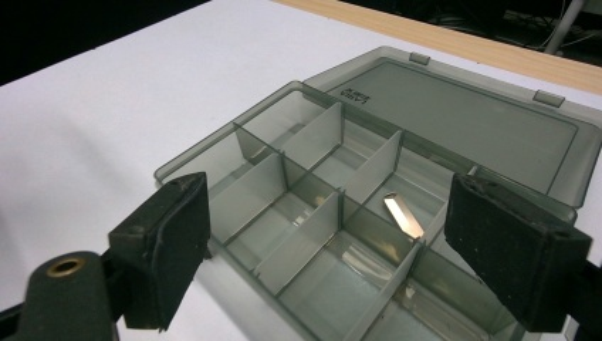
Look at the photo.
The actual distance between the spot at x=240, y=74 and the small shiny metal strip @ x=402, y=215 is close to 231 mm.
The range offset of the spot at x=553, y=41 beyond the small shiny metal strip @ x=402, y=215 is 1029 mm.
For the spot at x=270, y=178 versus the spot at x=497, y=250, closer to the camera is the spot at x=497, y=250.
As for the spot at x=548, y=286 and the spot at x=175, y=104, the farther away is the spot at x=175, y=104.
Behind the spot at x=202, y=131, at a greater camera distance, sits the spot at x=240, y=74, by 58 mm.
Measured in 3D, the distance from the spot at x=548, y=286 to the spot at x=553, y=41 is 1602 mm.
